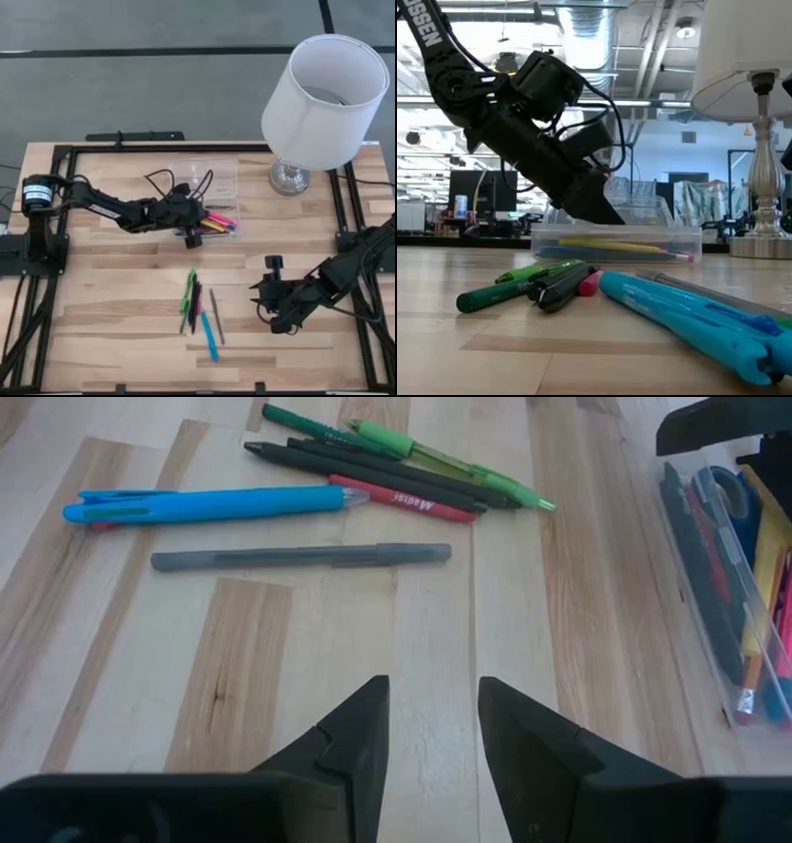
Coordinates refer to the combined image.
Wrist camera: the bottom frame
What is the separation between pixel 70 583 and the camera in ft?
0.602

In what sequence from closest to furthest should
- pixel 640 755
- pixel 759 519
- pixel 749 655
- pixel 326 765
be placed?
1. pixel 326 765
2. pixel 640 755
3. pixel 749 655
4. pixel 759 519

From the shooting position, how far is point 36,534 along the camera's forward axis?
0.189 metres

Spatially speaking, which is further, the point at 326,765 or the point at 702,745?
the point at 702,745

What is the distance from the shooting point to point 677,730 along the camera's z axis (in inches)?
8.32

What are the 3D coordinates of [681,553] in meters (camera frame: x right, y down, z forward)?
(0.187, -0.044, 0.263)

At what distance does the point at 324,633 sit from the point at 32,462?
0.176 metres

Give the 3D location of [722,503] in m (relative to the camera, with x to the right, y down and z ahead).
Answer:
(0.226, -0.082, 0.277)

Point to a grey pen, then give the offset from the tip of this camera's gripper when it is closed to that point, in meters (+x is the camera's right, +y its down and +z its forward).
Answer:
(300,556), offset (-0.062, -0.052, 0.101)

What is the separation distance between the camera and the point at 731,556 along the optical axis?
0.722 ft

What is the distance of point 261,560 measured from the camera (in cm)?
20.6

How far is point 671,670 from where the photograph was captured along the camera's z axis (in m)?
0.226

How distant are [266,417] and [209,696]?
0.172m

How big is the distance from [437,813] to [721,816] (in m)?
0.152

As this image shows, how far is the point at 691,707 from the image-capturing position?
8.60 inches

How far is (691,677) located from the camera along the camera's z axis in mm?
227

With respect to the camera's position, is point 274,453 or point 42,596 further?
point 274,453

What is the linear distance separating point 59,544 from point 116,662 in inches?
2.70
